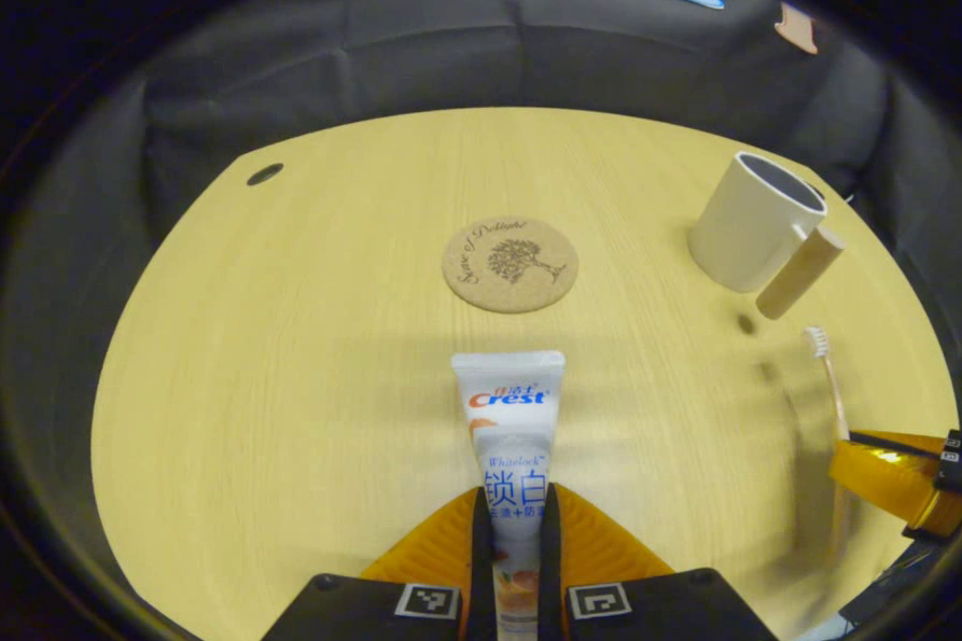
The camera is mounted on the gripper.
Q1. Quick check: width of the round cork coaster seen at (509, 266)?
A) 9 cm B) 2 cm C) 5 cm
A1. A)

Q2. Estimate how far from the lens the toothbrush seen at (810, 334) is.
A) 16 cm B) 8 cm
A2. A)

Q3. Distance of the round cork coaster seen at (509, 266) from the lens?
A) 115 cm B) 66 cm C) 22 cm D) 38 cm
A3. C)

